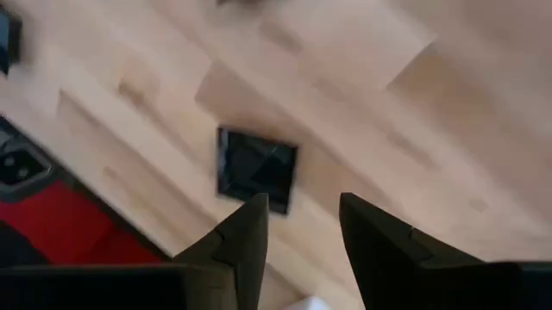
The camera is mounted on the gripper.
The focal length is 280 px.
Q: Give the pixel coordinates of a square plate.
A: (257, 169)
